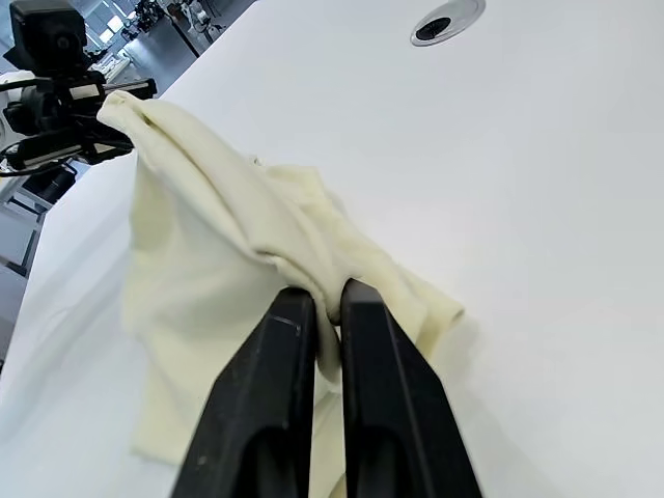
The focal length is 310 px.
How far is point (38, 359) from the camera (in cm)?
32.8
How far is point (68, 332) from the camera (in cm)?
32.4
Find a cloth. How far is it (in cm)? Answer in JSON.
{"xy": [229, 230], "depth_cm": 9.9}
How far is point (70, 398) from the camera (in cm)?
25.7
